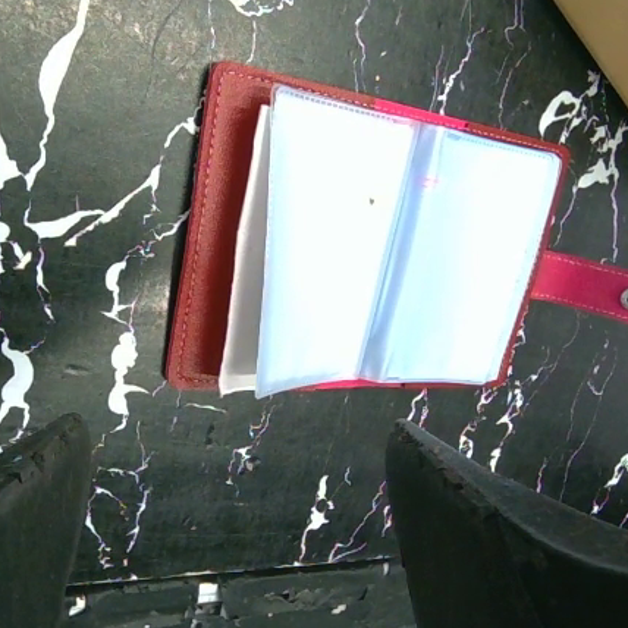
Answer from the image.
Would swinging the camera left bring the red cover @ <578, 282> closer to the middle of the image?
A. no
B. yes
A.
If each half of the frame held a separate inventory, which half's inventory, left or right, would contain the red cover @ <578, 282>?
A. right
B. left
A.
